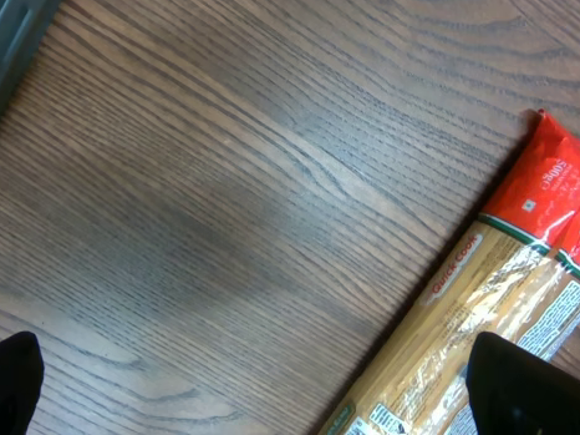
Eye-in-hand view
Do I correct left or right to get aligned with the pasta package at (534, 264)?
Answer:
Right
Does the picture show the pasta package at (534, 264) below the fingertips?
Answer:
No
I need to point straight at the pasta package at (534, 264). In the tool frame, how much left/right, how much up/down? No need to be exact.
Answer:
Right 0.16 m, then down 0.05 m
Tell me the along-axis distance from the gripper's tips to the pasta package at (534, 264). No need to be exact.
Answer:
0.11 m
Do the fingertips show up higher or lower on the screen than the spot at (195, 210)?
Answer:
Lower
